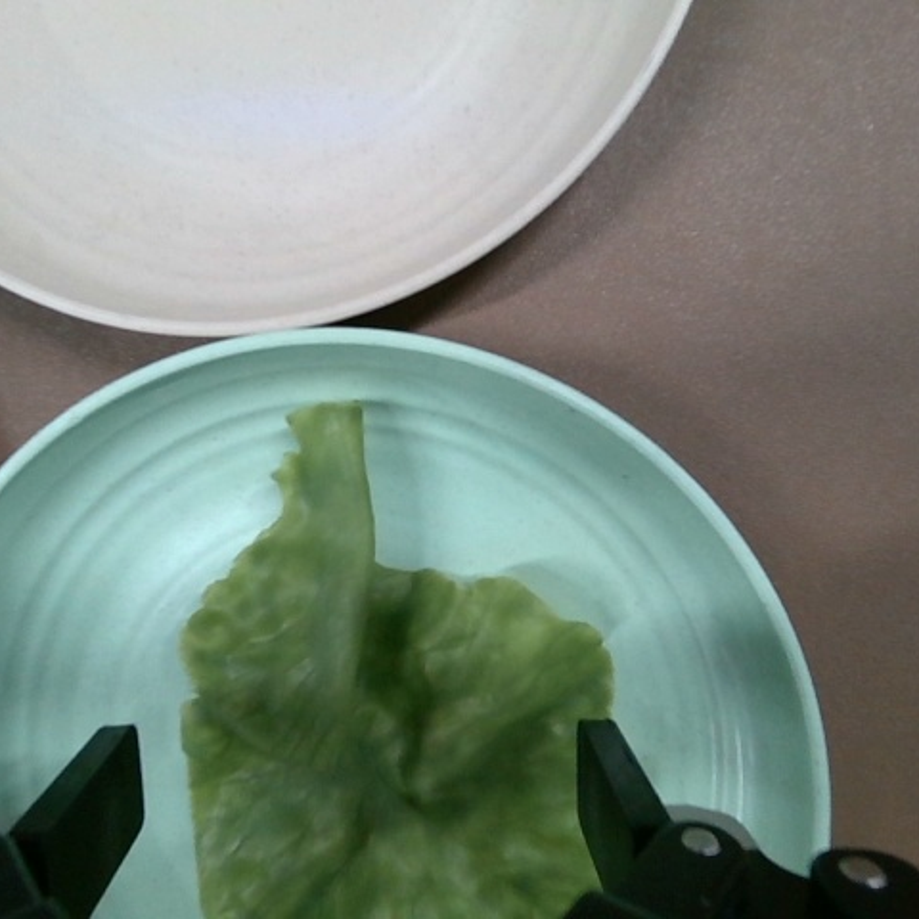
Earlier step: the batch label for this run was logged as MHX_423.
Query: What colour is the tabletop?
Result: The tabletop is a greyish brown.
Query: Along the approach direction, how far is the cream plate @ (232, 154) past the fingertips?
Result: 0.016 m
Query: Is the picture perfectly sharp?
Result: No, it's a little soft.
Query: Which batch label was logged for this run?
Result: The batch label logged was MHX_423.
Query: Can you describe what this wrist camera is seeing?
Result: A leafy piece of lettuce lies on a round plate, with the dark jaws of a gripper on either side near the bottom of the view. Another round plate, with nothing on the part in view, sits above it on a plain tabletop.
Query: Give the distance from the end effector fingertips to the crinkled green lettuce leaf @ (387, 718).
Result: 0.007 m
